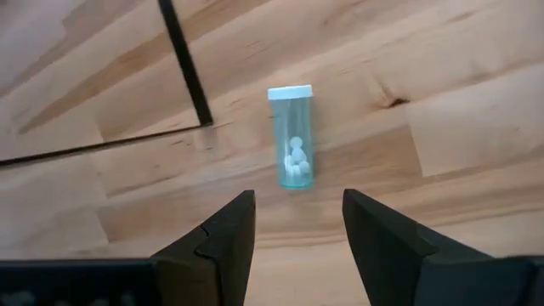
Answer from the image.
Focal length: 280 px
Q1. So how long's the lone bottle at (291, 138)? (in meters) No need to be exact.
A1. Physically, the lone bottle at (291, 138) is about 0.07 meters in length.

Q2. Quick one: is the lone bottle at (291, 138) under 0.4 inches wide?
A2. No.

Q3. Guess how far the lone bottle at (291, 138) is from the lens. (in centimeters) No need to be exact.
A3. The depth of the lone bottle at (291, 138) is 18 centimeters.

